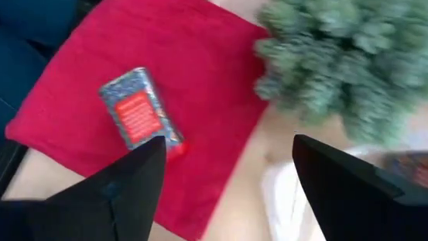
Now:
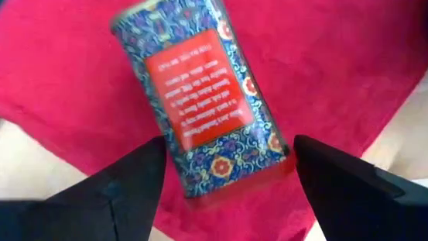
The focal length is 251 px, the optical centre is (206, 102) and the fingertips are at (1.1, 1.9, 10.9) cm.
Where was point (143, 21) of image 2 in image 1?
[112, 88]
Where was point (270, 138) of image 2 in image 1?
[172, 134]
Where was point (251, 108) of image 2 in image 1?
[162, 122]
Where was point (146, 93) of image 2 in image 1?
[115, 121]
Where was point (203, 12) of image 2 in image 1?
[138, 83]
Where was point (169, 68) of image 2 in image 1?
[124, 108]
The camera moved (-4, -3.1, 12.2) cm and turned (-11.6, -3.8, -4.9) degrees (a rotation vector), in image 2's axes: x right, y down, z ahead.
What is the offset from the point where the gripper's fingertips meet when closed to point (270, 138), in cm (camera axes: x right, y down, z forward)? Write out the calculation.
In image 1: (172, 134)
Lens distortion: small
Corrected for the turn = (172, 134) rotated by (11.6, 3.8, 4.9) degrees = (189, 81)
Parallax in x = 189 - 270 = -81 px
Pixels from centre = 189 - 206 = -17 px
Depth = (focal length · move right - pixels from centre · move ahead) / parallax = (251 · (-4) - (-17) · 12.2) / (-81) = (-1004 - (-207.4)) / (-81) = -796.6 / (-81) = 9.8 cm
Right of the camera = (x - centre x) · depth / focal length = (270 - 206) · 9.8 / 251 = 2.5 cm
Down from the camera = (y - centre y) · depth / focal length = (138 - 102) · 9.8 / 251 = 1.4 cm
From the fingertips = (right, down, depth) - fingertips = (2.5, 1.4, 9.8) - (1.1, 1.9, 10.9) = (1.4, -0.5, -1.1) cm
If I closed now, would that point be between the fingertips? yes
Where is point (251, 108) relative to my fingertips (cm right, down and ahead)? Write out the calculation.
In image 1: (162, 122)
Lens distortion: small
Corrected for the turn = (162, 122) rotated by (11.6, 3.8, 4.9) degrees = (179, 68)
Parallax in x = 179 - 251 = -72 px
Pixels from centre = 179 - 206 = -27 px
Depth = (focal length · move right - pixels from centre · move ahead) / parallax = (251 · (-4) - (-27) · 12.2) / (-72) = (-1004 - (-329.4)) / (-72) = -674.6 / (-72) = 9.4 cm
Right of the camera = (x - centre x) · depth / focal length = (251 - 206) · 9.4 / 251 = 1.7 cm
Down from the camera = (y - centre y) · depth / focal length = (108 - 102) · 9.4 / 251 = 0.2 cm
From the fingertips = (right, down, depth) - fingertips = (1.7, 0.2, 9.4) - (1.1, 1.9, 10.9) = (0.6, -1.7, -1.5) cm
If I closed now, would that point be between the fingertips? no
